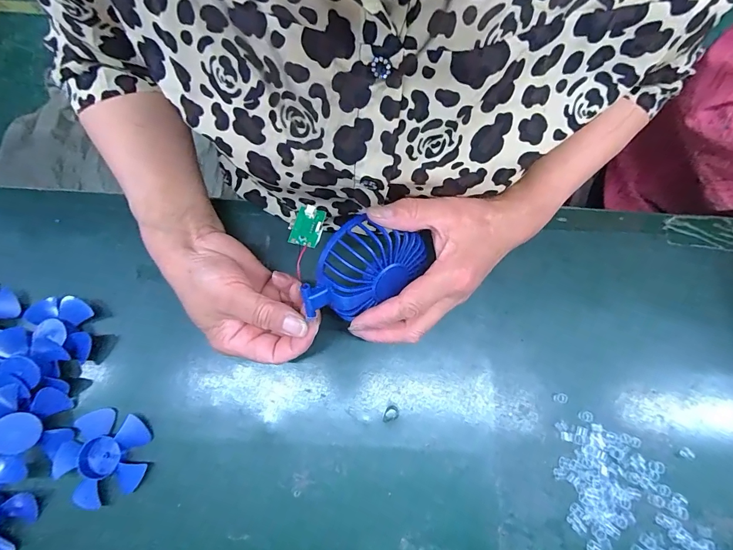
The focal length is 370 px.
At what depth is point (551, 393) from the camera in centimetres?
33.5

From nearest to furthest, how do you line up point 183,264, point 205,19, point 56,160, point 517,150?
point 205,19, point 517,150, point 183,264, point 56,160

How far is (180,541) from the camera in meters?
0.29

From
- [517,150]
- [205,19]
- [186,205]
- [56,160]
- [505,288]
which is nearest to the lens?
[205,19]

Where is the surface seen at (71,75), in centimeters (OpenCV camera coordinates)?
(-24.4, -16.5, 30.8)

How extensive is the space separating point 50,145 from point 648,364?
1.31 meters

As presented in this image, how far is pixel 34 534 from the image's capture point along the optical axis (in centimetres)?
29.2

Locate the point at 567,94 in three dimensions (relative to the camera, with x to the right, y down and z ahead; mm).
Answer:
(119, -107, 221)

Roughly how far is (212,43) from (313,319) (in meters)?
0.18

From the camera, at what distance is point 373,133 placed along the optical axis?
0.741 feet

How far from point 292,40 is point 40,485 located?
0.38 metres

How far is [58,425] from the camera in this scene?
0.31 meters

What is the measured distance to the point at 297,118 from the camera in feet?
0.74

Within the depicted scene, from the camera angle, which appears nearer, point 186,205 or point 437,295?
point 437,295

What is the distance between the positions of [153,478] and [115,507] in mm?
34

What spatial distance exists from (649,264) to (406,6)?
1.134 ft

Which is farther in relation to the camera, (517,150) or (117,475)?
(117,475)

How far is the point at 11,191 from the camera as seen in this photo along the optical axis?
0.37 m

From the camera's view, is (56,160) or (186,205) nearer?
(186,205)

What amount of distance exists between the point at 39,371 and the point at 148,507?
0.473 ft

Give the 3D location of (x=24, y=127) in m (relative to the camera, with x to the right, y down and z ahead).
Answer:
(-0.915, -0.394, 0.998)

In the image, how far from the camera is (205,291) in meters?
0.27

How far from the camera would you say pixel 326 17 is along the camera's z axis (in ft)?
0.63
